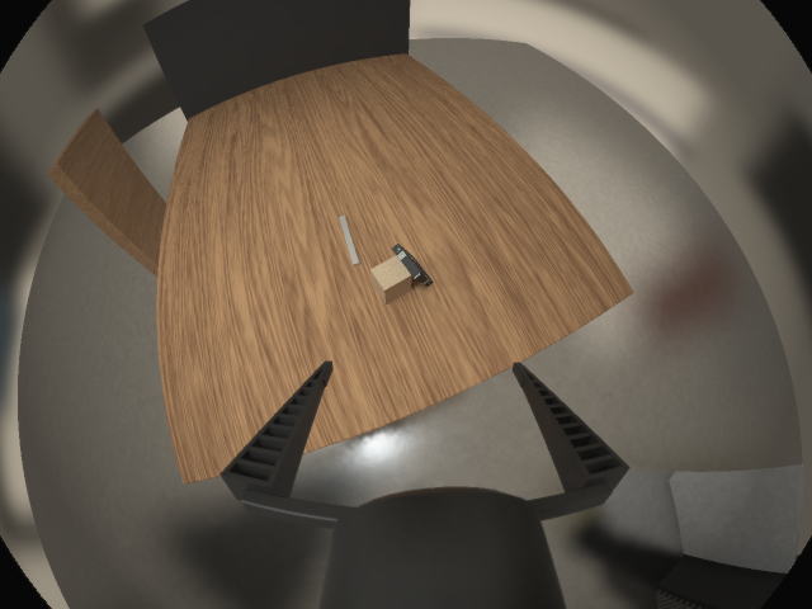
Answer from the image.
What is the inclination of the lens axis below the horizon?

67°

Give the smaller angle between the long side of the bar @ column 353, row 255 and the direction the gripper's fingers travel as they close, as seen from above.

70°

